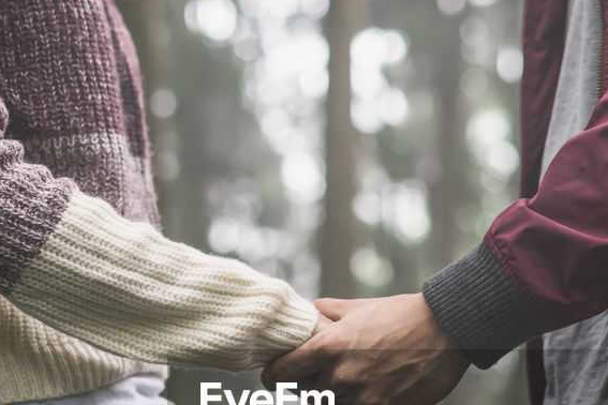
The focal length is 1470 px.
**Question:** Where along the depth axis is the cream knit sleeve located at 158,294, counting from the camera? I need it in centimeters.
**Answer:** 116.7 cm.

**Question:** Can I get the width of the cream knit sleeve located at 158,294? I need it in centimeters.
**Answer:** 9.6 cm.

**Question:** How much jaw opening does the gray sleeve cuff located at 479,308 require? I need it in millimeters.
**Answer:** 86 mm.

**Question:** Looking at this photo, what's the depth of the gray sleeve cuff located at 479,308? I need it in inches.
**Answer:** 46.8 in.

